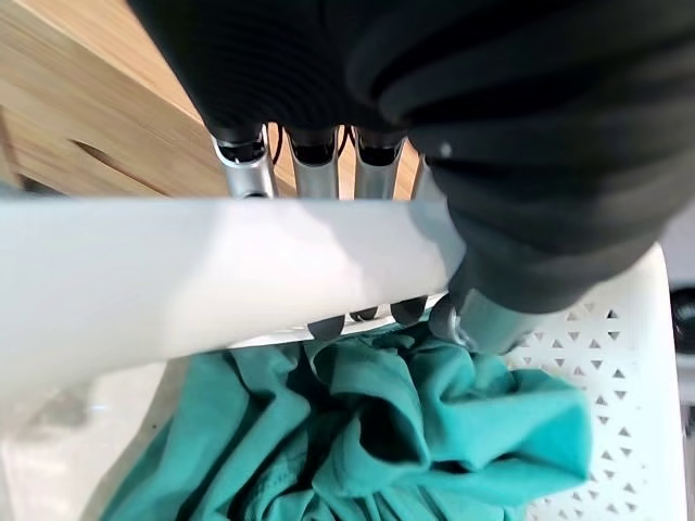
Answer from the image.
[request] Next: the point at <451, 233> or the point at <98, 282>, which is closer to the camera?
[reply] point at <98, 282>
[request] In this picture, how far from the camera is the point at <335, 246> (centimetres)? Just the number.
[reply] 7.8
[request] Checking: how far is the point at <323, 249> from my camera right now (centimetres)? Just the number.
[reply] 7.7
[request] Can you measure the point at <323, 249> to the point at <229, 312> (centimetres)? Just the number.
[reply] 2.4
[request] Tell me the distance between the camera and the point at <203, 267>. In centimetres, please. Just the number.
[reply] 6.6
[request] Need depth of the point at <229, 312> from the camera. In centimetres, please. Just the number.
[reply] 7.0
